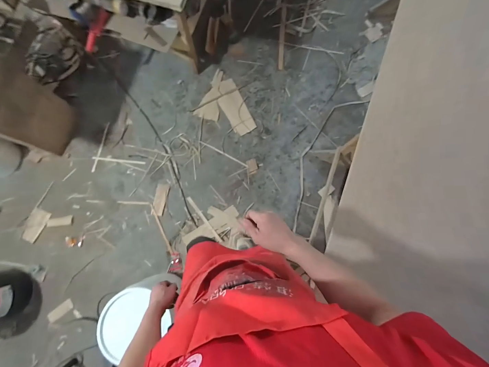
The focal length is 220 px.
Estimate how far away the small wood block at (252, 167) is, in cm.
154.4
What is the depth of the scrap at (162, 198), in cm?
153.8
